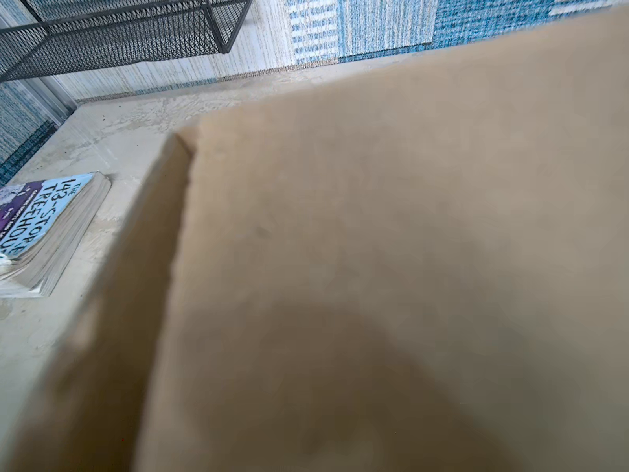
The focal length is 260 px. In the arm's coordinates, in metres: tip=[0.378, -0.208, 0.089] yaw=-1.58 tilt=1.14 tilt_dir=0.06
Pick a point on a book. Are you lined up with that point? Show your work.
Book: pixel (13, 228)
Spot straight below the gripper: (323, 407)
Offset right in the image ≈ -0.285 m
Offset up in the image ≈ 0.138 m
Image right, in the arm's axes = (cos(yaw), sin(yaw)) = (cos(-1.58), sin(-1.58)) = (-0.009, -1.000)
Image up, in the arm's axes = (-sin(yaw), cos(yaw)) = (1.000, -0.009)
Move = offset right · image right + offset up · image up = -0.285 · (-0.009, -1.000) + 0.138 · (1.000, -0.009) = (0.141, 0.284) m
Target = tip + move = (0.378, -0.208) + (0.141, 0.284) = (0.519, 0.076) m
Distance to move = √(0.141² + 0.284²) = 0.317 m
Lined up (within 0.02 m)? 0.317 ≥ 0.02, so no
